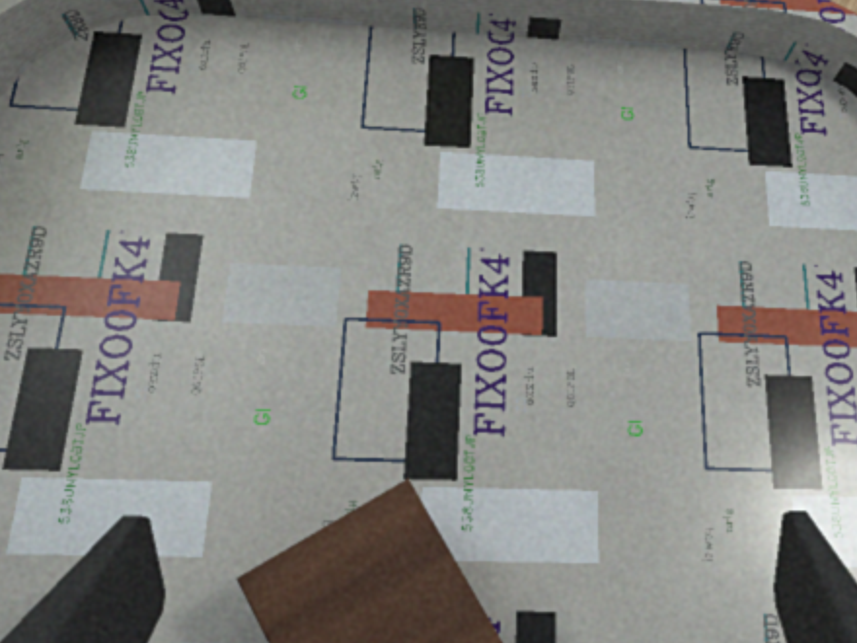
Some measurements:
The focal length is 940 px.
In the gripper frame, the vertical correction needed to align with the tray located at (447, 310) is 0.4 cm up.
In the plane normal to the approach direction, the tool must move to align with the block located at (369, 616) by 1.6 cm to the left and 1.7 cm down.
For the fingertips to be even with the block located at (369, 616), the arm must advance 0.7 cm.
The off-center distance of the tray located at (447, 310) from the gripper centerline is 0.9 cm to the left.
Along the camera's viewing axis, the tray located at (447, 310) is 19.0 cm out.
